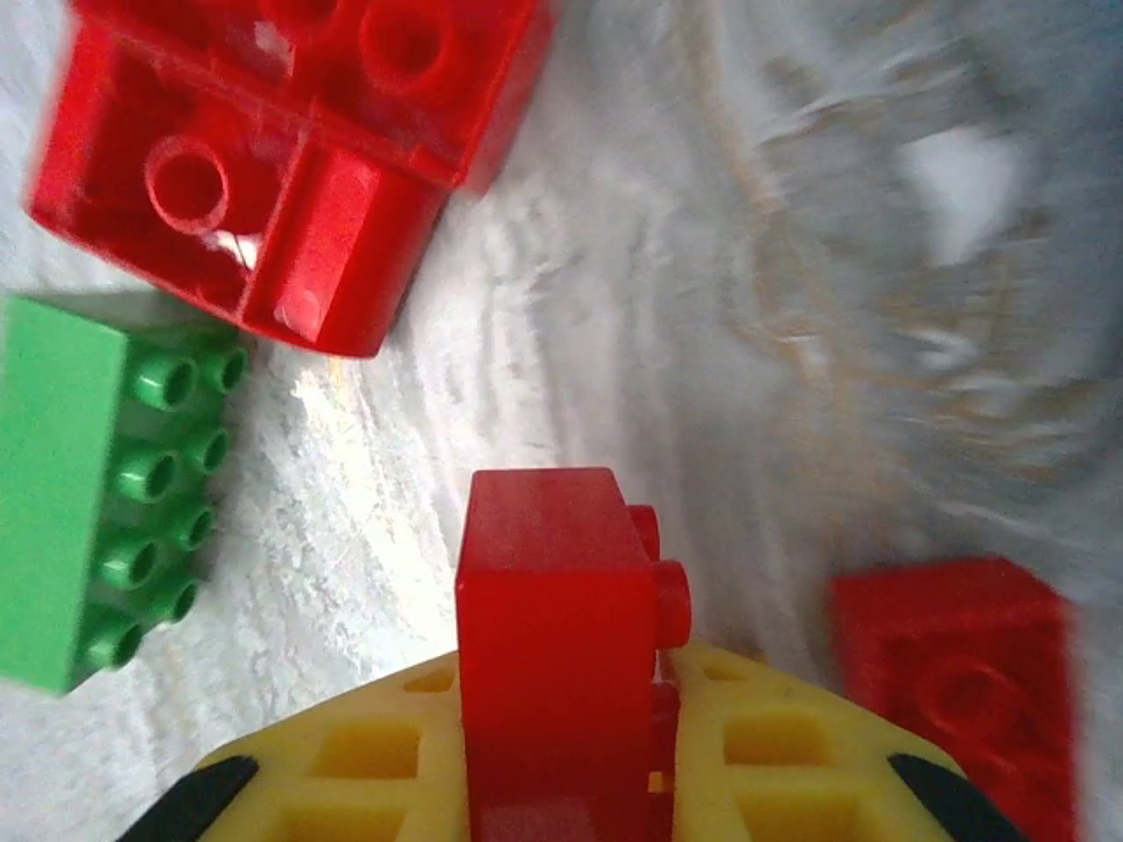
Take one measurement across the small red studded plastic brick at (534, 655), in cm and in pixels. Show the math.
True size ≈ 2.0 cm
Endpoints: (460, 655), (658, 655)
Apparent size = 658 - 460 = 198 px
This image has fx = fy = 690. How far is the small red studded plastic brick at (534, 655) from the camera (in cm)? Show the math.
Depth = focal length × true size / apparent size = 690 × 2.0 / 198 = 7.0 cm
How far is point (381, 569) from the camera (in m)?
0.14
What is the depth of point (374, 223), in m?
0.11
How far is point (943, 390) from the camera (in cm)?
12.1
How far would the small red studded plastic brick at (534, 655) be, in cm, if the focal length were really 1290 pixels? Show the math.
Depth = focal length × true size / apparent size = 1290 × 2.0 / 198 = 13.0 cm
